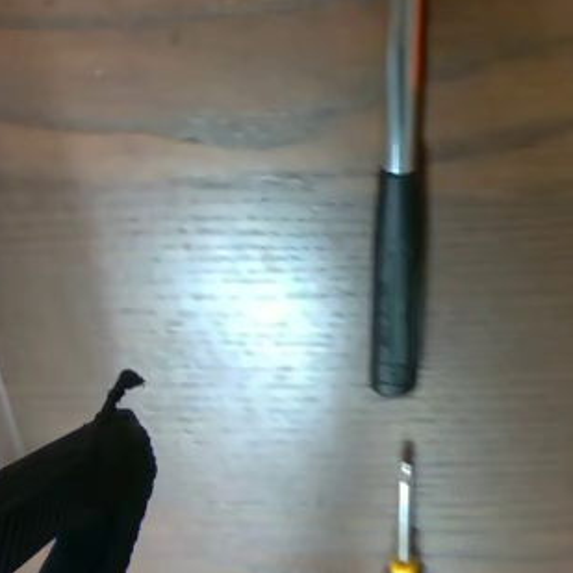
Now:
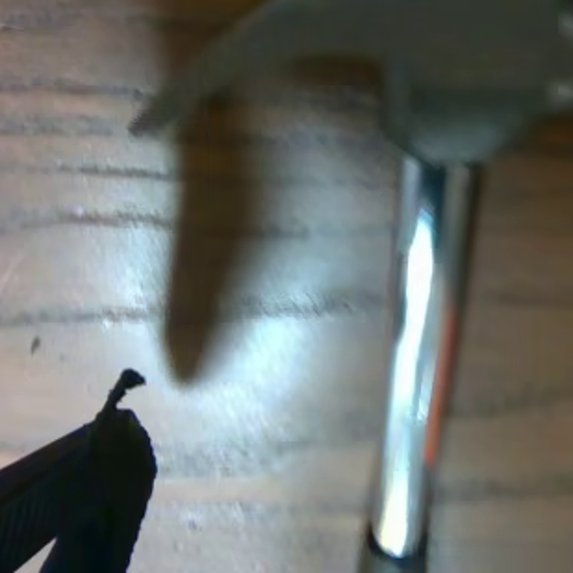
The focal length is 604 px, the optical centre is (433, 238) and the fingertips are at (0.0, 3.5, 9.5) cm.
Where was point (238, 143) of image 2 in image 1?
out of view
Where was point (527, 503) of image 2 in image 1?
[484, 158]
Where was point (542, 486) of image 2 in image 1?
[493, 139]
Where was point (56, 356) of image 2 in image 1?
[190, 48]
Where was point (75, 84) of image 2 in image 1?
out of view
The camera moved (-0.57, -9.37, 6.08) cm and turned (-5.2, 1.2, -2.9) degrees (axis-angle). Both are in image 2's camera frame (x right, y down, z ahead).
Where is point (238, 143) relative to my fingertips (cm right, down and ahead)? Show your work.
Same point in image 1: out of view, so can't triangulate
Depth by eye ≈ 8.4 cm
Right of the camera = (x − centre x) × depth ÷ focal length = (238 − 433) × 8.4 ÷ 604 = -2.7 cm
Down from the camera = (y − centre y) × depth ÷ focal length = (143 − 238) × 8.4 ÷ 604 = -1.3 cm
From the fingertips = (right, down, depth) − fingertips = (-2.7, -1.3, 8.4) − (0.0, 3.5, 9.5) = (-2.7, -4.8, -1.1) cm
Would closing now pinch that exact spot? no
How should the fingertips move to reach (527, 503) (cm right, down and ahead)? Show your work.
Same point in image 1: (484, 158)
Lens distortion: small
With the camera's turn undone = (484, 158) rotated by (5.2, -1.2, 2.9) degrees = (477, 104)
Parallax in y = 104 − 503 = -399 px
Pixels from centre = 104 − 238 = -134 px
Depth = (focal length × move down − pixels from centre × move ahead) ÷ parallax = (604 × (-9.37) − (-134) × 6.08) ÷ (-399) = (-5659.48 − (-814.72)) ÷ (-399) = -4844.76 ÷ (-399) = 12.1 cm
Right of the camera = (x − centre x) × depth ÷ focal length = (527 − 433) × 12.1 ÷ 604 = 1.9 cm
Down from the camera = (y − centre y) × depth ÷ focal length = (503 − 238) × 12.1 ÷ 604 = 5.3 cm
From the fingertips = (right, down, depth) − fingertips = (1.9, 5.3, 12.1) − (0.0, 3.5, 9.5) = (1.9, 1.8, 2.6) cm
Would closing now pinch that exact spot? no
